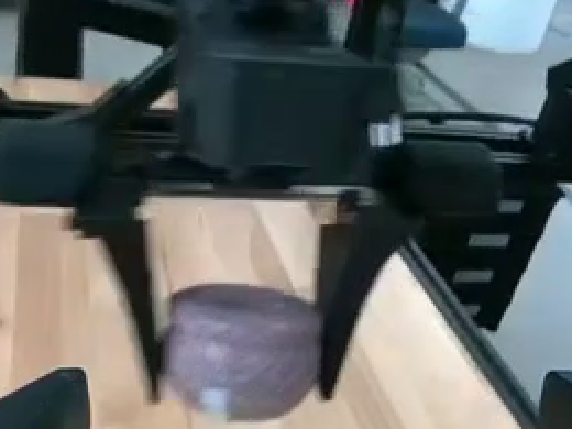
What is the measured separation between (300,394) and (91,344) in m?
0.173

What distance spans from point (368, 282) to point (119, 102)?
35.9 cm

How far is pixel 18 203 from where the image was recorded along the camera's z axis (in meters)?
0.235

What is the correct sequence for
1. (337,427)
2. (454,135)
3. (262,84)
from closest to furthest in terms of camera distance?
(262,84) < (337,427) < (454,135)

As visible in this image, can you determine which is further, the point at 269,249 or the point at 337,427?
the point at 269,249

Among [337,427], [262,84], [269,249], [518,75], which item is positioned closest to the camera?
[262,84]

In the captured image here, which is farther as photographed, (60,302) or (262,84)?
(60,302)

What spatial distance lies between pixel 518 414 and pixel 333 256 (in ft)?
0.644

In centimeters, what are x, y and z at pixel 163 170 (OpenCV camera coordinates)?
(-4.4, -1.6, 25.8)

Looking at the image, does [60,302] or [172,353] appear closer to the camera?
[172,353]

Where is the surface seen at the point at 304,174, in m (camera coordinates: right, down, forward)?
(0.005, -0.012, 0.217)

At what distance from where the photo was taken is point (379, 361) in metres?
0.426

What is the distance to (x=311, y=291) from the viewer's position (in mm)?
475

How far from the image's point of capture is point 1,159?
9.14 inches

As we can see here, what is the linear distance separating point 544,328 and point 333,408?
1726 millimetres

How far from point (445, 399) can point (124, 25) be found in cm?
59.3

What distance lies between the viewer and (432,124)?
768mm

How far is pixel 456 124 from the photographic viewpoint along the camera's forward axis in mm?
754

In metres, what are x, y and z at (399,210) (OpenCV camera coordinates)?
(0.041, -0.001, 0.264)

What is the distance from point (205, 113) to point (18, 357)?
22.1 cm

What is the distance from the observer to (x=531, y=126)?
0.761 metres

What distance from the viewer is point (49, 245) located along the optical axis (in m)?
0.466

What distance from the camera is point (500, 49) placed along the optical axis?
13.156 ft
